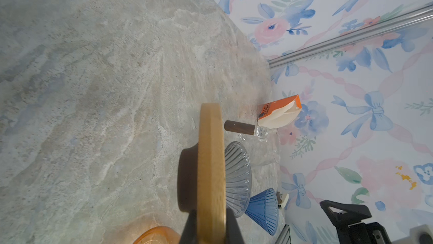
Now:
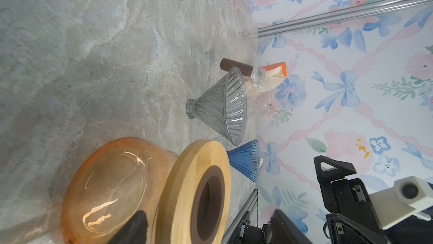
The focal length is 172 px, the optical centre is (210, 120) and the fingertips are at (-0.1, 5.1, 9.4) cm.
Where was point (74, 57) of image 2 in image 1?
[95, 183]
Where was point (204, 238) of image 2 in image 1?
out of view
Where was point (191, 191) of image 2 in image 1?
out of view
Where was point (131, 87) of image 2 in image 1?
[141, 183]
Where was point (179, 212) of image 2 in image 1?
out of view
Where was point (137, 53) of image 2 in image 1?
[144, 153]
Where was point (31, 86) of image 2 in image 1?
[66, 220]
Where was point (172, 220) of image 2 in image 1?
out of view
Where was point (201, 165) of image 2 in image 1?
out of view
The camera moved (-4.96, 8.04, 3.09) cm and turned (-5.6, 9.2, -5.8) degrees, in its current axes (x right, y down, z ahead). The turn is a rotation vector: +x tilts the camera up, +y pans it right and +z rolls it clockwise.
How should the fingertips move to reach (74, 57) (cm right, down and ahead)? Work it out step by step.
In image 1: (95, 183)
Lens distortion: small, but non-square pixels can throw off triangulation
Estimated depth ≈ 13.9 cm
Right of the camera ≈ -11.0 cm
Down from the camera ≈ -4.8 cm
Offset = (right, down, depth) - fingertips = (-11.0, -4.8, 13.9) - (-0.1, 5.1, 9.4) = (-10.9, -9.9, 4.5) cm
Would closing now pinch that exact spot? no
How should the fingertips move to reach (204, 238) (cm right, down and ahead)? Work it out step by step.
In image 1: out of view, so can't triangulate
Estimated depth ≈ 13.4 cm
Right of the camera ≈ -0.4 cm
Down from the camera ≈ 8.6 cm
Offset = (right, down, depth) - fingertips = (-0.4, 8.6, 13.4) - (-0.1, 5.1, 9.4) = (-0.3, 3.5, 4.0) cm
Would closing now pinch that exact spot? no
